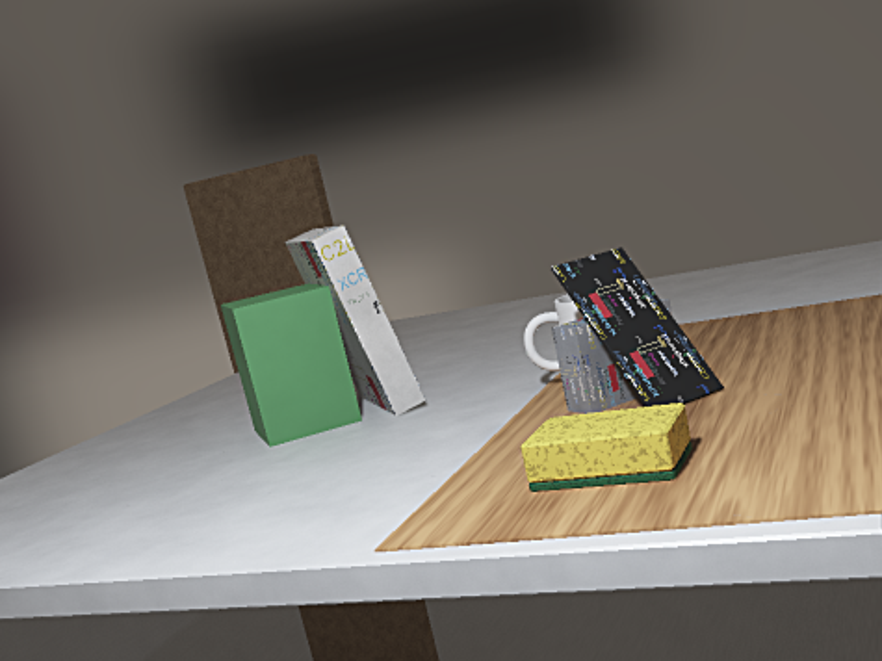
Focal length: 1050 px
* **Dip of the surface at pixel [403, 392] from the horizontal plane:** 90 degrees
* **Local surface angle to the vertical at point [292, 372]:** 0 degrees
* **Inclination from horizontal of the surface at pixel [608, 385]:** 90 degrees
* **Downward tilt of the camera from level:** 8 degrees
